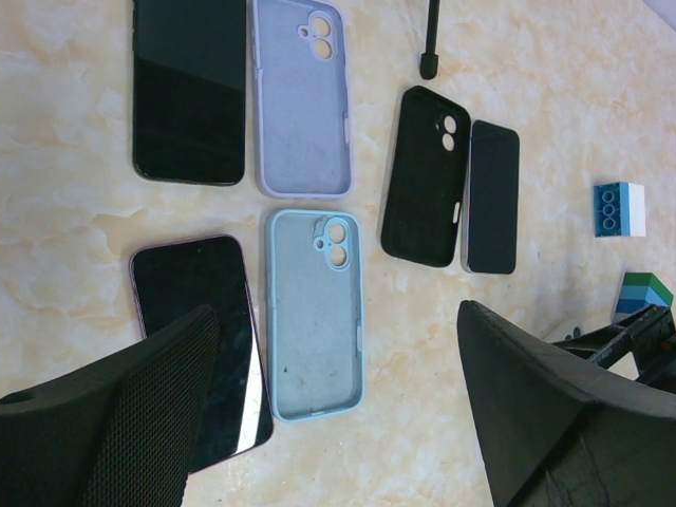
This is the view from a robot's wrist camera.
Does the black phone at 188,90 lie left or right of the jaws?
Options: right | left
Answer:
left
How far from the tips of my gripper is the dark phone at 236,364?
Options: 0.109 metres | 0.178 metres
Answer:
0.178 metres
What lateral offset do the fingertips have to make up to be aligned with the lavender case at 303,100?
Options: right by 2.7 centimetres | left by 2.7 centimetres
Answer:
left by 2.7 centimetres
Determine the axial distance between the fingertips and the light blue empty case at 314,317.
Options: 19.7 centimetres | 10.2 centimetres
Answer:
10.2 centimetres
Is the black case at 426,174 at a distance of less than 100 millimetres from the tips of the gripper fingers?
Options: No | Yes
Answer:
No
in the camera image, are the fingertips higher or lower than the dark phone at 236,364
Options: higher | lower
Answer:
higher
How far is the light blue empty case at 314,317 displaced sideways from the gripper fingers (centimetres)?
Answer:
left by 1.9 centimetres
